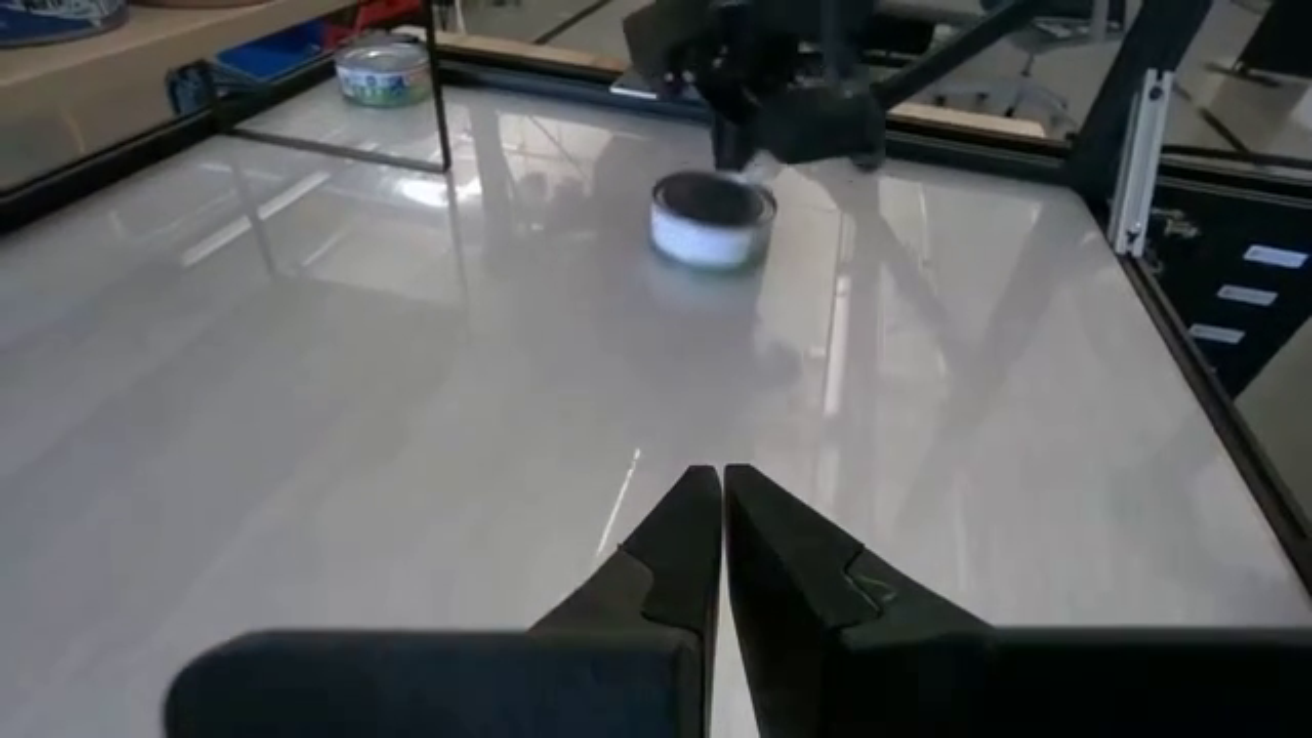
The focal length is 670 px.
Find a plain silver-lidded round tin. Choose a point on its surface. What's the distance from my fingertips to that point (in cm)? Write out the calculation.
Where the fingertips would meet: pixel (723, 493), depth: about 11.0 cm
Plain silver-lidded round tin: pixel (712, 212), depth: about 44.5 cm
Forward = object depth - fingertip depth = 44.5 - 11.0 = 33.5 cm
Right of the fingertips: about 2.4 cm
Down from the fingertips: about -12.9 cm
Total distance = sqrt(forward^2 + right^2 + down^2) = sqrt(33.5^2 + 2.4^2 + (-12.9)^2) = 36.0 cm
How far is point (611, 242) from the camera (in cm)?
46.4
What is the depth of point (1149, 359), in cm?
40.9
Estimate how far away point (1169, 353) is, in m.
0.41
